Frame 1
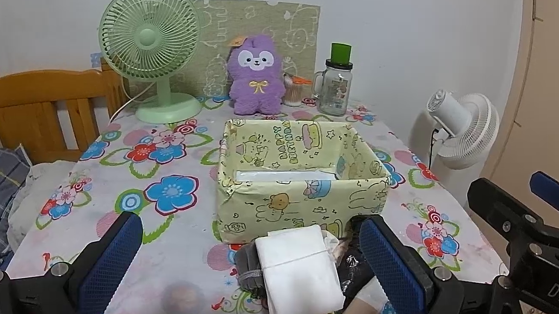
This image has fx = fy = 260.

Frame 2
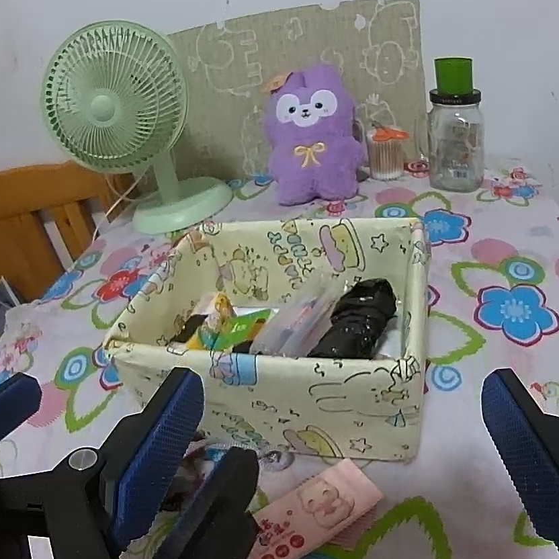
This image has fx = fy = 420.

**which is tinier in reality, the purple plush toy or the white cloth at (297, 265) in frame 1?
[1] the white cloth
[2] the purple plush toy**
[1]

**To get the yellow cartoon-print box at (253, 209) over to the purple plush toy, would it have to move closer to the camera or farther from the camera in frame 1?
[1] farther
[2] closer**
[1]

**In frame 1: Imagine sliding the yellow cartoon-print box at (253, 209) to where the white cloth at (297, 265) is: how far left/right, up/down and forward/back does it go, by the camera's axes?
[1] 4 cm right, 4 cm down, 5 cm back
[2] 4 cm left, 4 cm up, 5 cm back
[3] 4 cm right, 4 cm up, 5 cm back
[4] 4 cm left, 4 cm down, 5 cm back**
[1]

